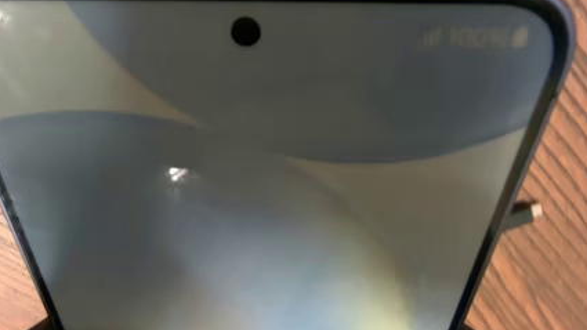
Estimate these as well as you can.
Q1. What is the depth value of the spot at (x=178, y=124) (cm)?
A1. Estimated at 5.9 cm.

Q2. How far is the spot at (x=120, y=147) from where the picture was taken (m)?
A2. Maybe 0.061 m.

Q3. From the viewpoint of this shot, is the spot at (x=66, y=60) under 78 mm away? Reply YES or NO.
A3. YES

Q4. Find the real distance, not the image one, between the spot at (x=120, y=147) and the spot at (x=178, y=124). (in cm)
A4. Somewhere around 0.9 cm.

